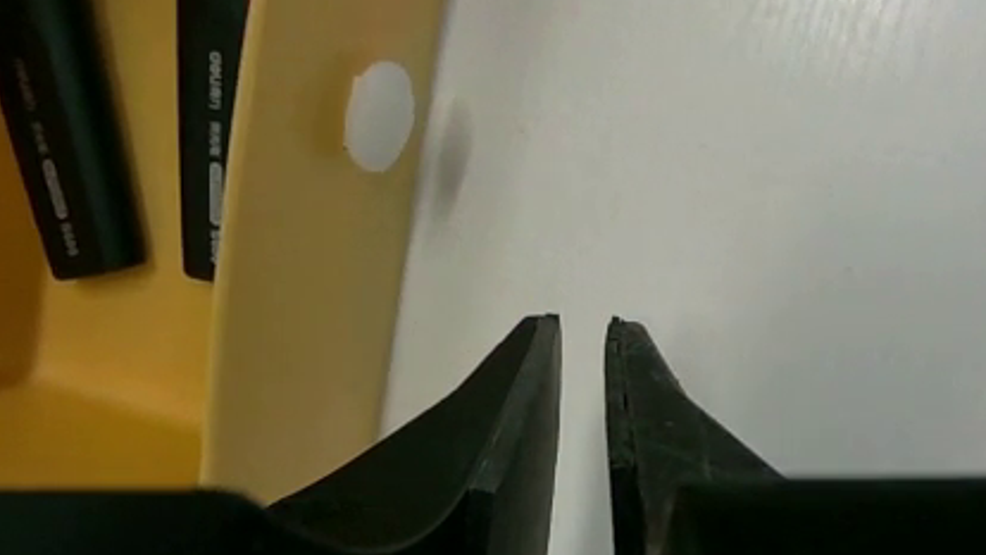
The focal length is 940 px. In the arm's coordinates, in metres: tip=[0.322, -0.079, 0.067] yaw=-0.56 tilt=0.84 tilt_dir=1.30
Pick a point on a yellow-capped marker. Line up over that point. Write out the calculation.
Yellow-capped marker: pixel (46, 63)
Where the gripper would land: (670, 294)
Offset right in the picture ≈ -0.149 m
Offset up in the picture ≈ 0.054 m
Picture right, in the arm's axes = (cos(yaw), sin(yaw)) = (cos(-0.56), sin(-0.56)) = (0.847, -0.531)
Picture up, in the arm's axes = (-sin(yaw), cos(yaw)) = (0.531, 0.847)
Move = offset right × picture right + offset up × picture up = -0.149 × (0.847, -0.531) + 0.054 × (0.531, 0.847) = (-0.098, 0.125) m
Target = tip + move = (0.322, -0.079) + (-0.098, 0.125) = (0.224, 0.046) m
Distance to move = √((-0.098)² + 0.125²) = 0.159 m
Lined up already (within 0.02 m)? 0.159 ≥ 0.02, so no
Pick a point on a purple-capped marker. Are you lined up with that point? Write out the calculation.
Purple-capped marker: pixel (217, 63)
Where the gripper would land: (670, 294)
Offset right in the picture ≈ -0.103 m
Offset up in the picture ≈ 0.053 m
Picture right, in the arm's axes = (cos(yaw), sin(yaw)) = (cos(-0.56), sin(-0.56)) = (0.847, -0.531)
Picture up, in the arm's axes = (-sin(yaw), cos(yaw)) = (0.531, 0.847)
Move = offset right × picture right + offset up × picture up = -0.103 × (0.847, -0.531) + 0.053 × (0.531, 0.847) = (-0.059, 0.100) m
Target = tip + move = (0.322, -0.079) + (-0.059, 0.100) = (0.263, 0.021) m
Distance to move = √((-0.059)² + 0.100²) = 0.116 m
Lined up (within 0.02 m)? 0.116 ≥ 0.02, so no
